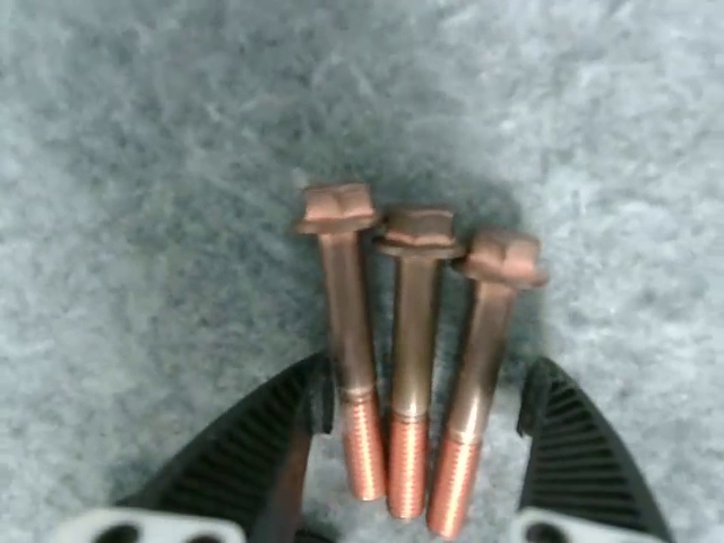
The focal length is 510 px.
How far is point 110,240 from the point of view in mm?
121

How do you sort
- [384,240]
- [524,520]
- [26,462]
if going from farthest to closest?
1. [26,462]
2. [384,240]
3. [524,520]

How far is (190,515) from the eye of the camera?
75 millimetres

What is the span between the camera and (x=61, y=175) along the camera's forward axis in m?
0.12

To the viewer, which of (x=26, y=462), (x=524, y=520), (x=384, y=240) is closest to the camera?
(x=524, y=520)

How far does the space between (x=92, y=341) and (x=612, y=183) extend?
0.419 feet

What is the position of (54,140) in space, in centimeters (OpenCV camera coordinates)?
(-7.3, -3.0, 11.8)

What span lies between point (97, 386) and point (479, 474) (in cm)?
9.7

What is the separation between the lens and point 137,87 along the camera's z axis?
0.12m

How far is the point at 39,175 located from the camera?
119 millimetres

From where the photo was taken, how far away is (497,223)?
0.12 m

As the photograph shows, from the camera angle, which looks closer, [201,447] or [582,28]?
[201,447]

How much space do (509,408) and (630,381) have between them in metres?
0.03

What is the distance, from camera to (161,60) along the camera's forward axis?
0.11m

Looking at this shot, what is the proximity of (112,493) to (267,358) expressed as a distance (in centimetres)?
5.5

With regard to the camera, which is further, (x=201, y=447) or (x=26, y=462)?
(x=26, y=462)

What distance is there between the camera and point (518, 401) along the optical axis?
0.12 m

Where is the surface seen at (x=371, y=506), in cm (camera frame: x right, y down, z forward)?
(-0.1, 6.0, 13.0)

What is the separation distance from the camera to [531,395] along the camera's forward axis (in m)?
0.11

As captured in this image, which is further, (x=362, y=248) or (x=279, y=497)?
(x=362, y=248)

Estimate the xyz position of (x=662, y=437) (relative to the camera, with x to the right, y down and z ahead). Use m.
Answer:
(0.069, 0.040, 0.123)

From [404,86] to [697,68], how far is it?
6.3 centimetres

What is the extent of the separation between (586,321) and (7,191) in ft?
0.46
